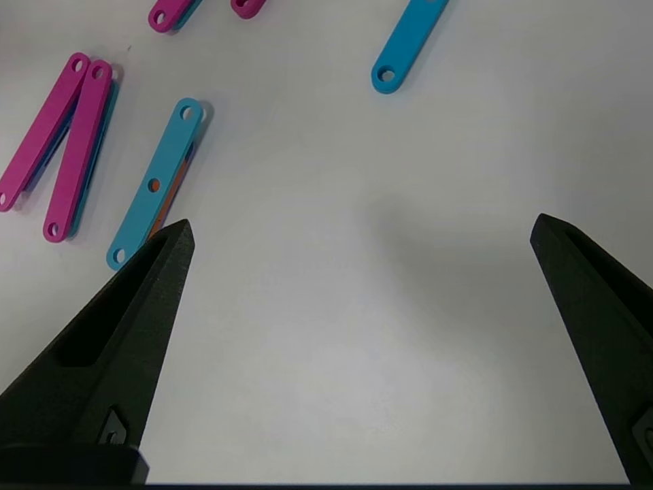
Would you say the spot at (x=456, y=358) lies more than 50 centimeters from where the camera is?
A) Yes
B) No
B
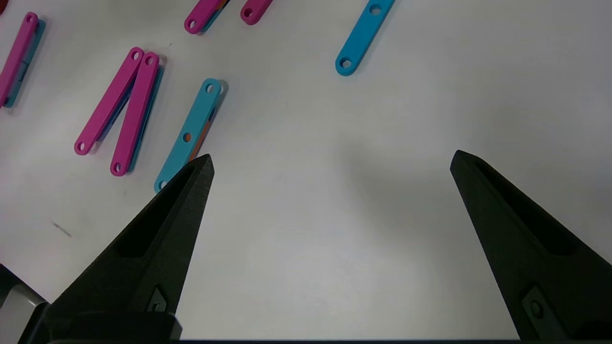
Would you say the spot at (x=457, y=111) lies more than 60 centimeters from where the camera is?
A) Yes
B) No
B
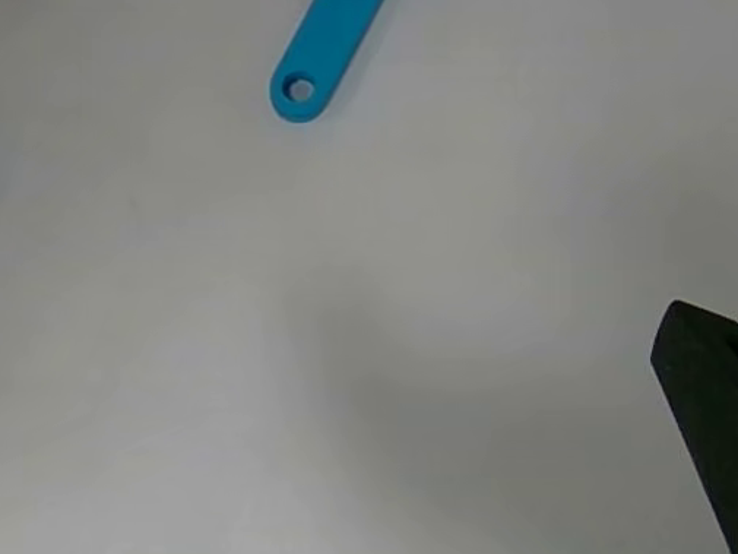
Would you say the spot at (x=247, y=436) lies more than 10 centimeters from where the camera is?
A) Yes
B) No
A
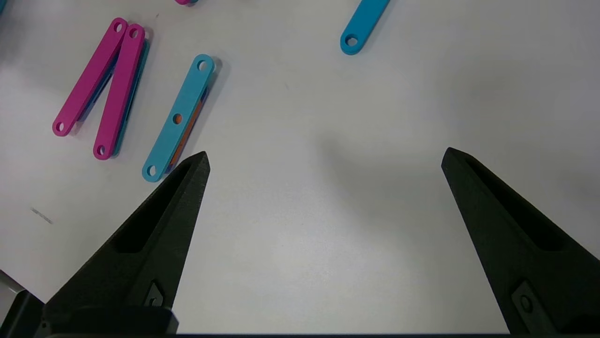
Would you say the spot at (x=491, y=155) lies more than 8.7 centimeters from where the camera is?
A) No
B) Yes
B
